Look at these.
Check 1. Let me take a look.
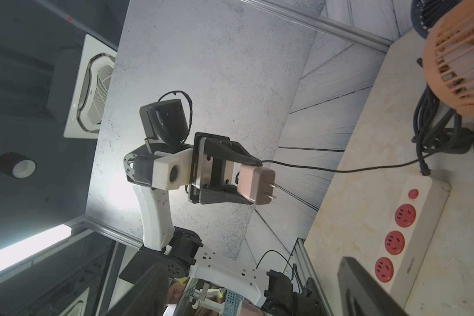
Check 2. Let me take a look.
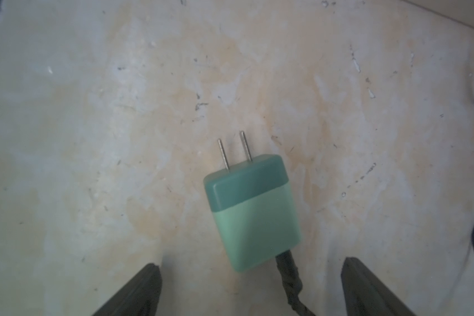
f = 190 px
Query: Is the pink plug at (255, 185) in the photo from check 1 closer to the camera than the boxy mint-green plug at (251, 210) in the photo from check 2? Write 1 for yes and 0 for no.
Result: 0
